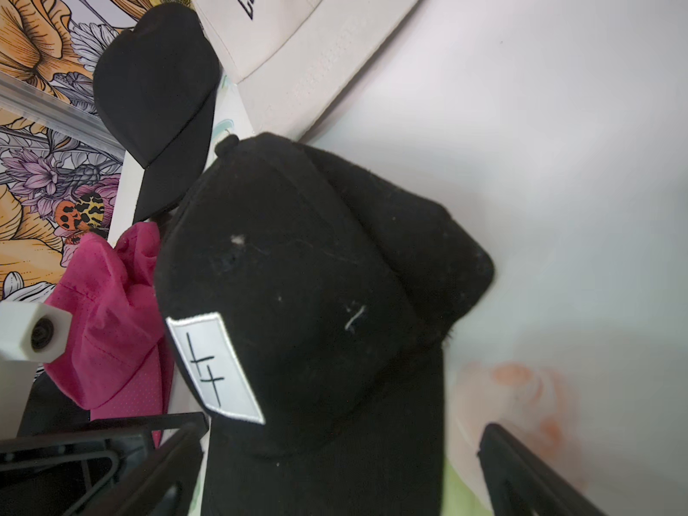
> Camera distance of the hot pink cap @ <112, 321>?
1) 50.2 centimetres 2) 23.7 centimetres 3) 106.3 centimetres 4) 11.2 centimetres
2)
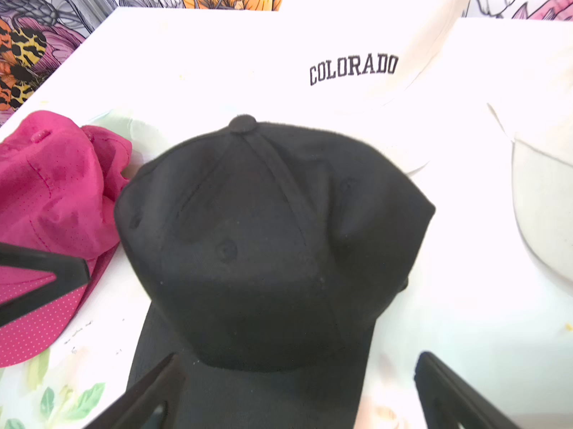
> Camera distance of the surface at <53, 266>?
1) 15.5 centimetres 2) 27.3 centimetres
1)
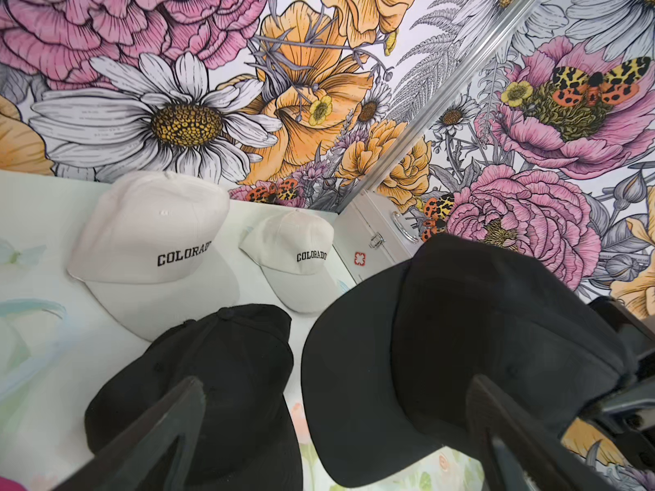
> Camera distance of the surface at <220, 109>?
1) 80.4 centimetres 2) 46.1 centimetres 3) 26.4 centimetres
2)
